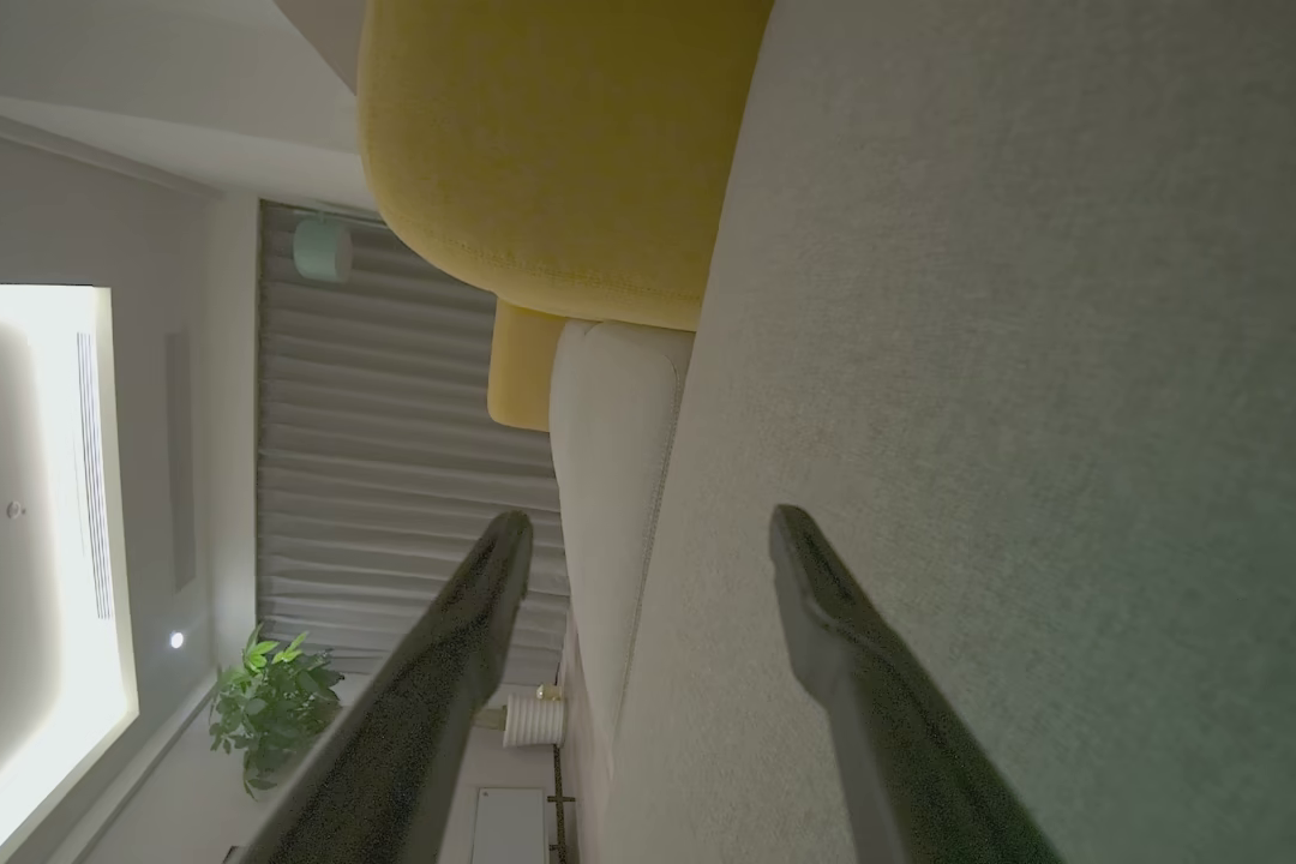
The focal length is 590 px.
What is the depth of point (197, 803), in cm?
304.3
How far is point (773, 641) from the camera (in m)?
0.241
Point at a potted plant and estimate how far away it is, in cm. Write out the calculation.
Position in the image: (276, 700)
Edge pixels: (226, 750), (312, 652)
Span in the image = √((312 - 226)² + (750 - 652)²) = 130 px
True span ≈ 69.4 cm
Distance = focal length · true span / span in the image = 590 · 69.4 / 130 = 315.0 cm
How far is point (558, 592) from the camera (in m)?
4.243
